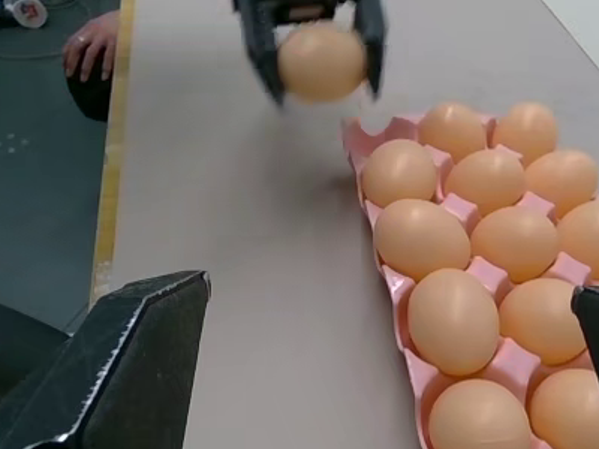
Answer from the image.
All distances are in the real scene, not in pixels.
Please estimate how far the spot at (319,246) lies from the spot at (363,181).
around 43 mm
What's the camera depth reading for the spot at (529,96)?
around 450 mm
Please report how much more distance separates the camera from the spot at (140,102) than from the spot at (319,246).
around 84 mm
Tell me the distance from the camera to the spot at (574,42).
around 523 mm
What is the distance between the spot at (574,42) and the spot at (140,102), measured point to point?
around 381 mm
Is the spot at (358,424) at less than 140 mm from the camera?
no
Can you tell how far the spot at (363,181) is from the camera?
around 316 mm
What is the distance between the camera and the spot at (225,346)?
around 277 mm
